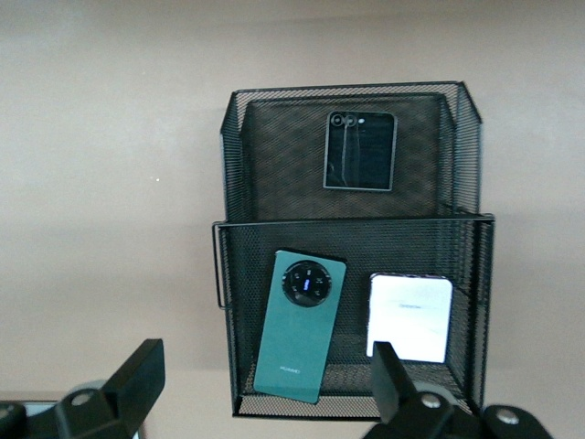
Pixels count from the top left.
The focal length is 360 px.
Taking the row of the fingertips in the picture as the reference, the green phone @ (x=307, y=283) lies above it.
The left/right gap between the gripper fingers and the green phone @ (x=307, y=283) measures 25 millimeters right.
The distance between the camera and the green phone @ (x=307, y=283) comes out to 345 millimeters.
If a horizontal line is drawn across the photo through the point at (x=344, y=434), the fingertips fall above it.
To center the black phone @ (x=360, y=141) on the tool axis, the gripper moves 82 millimeters right and 118 millimeters up.
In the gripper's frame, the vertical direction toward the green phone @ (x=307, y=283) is down.
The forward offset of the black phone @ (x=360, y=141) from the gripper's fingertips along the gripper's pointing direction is 223 millimeters.
